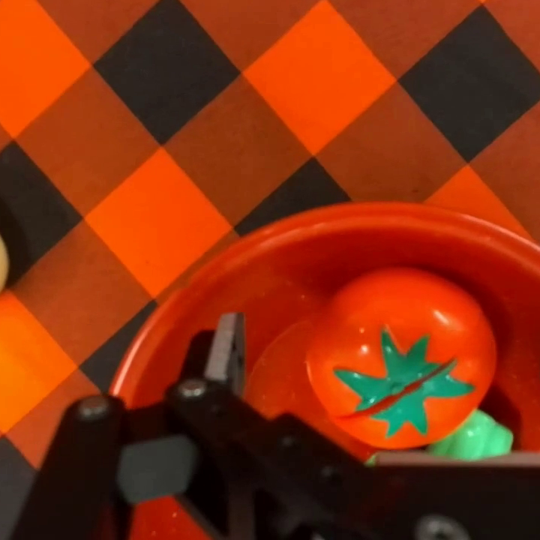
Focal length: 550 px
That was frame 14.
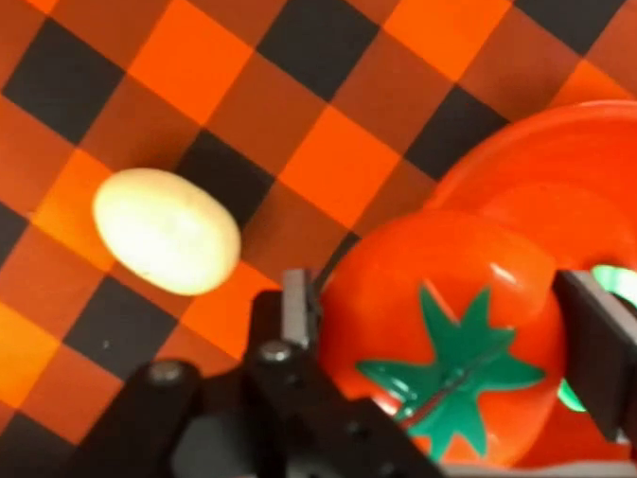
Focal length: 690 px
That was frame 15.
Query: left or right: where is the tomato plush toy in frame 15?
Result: right
